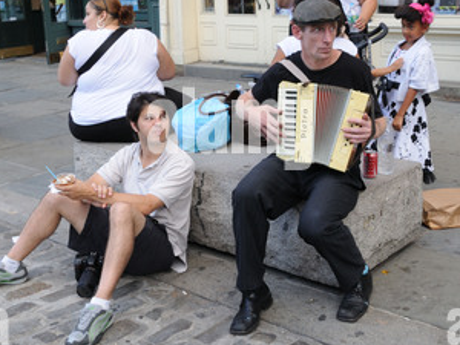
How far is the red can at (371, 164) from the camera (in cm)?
372.9
